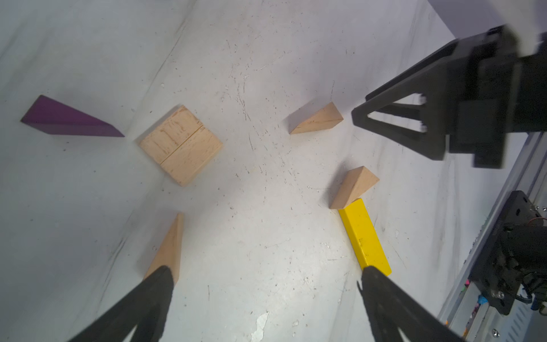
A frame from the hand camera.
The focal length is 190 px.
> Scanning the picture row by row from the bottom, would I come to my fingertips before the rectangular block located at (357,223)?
Yes.
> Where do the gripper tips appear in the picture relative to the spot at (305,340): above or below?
Above.
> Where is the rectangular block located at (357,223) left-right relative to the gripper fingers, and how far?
106 mm right.
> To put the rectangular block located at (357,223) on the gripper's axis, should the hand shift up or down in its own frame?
Down.
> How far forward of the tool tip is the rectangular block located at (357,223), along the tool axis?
115 mm.
